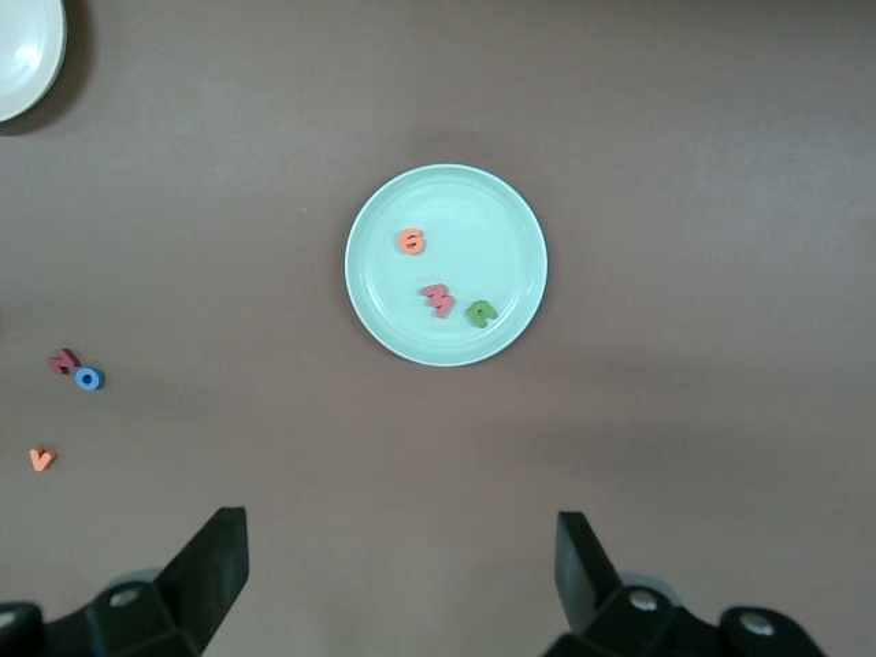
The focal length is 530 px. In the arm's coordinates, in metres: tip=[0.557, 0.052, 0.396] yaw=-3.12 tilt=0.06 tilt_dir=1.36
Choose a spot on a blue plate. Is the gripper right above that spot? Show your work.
Blue plate: at (485, 252)
Where the gripper would land: (432, 323)
Offset right in the image: about 0.055 m
Offset up in the image: about 0.073 m
Image right, in the arm's axes = (cos(yaw), sin(yaw)) = (cos(-3.12), sin(-3.12)) = (-1.000, -0.022)
Image up, in the arm's axes = (-sin(yaw), cos(yaw)) = (0.022, -1.000)
Move = offset right * image right + offset up * image up = 0.055 * (-1.000, -0.022) + 0.073 * (0.022, -1.000) = (-0.053, -0.074) m
New position = tip + move = (0.557, 0.052) + (-0.053, -0.074) = (0.504, -0.022) m
Distance to move = sqrt((-0.053)^2 + (-0.074)^2) = 0.091 m
Lined up (within 0.02 m)? 0.091 >= 0.02, so no
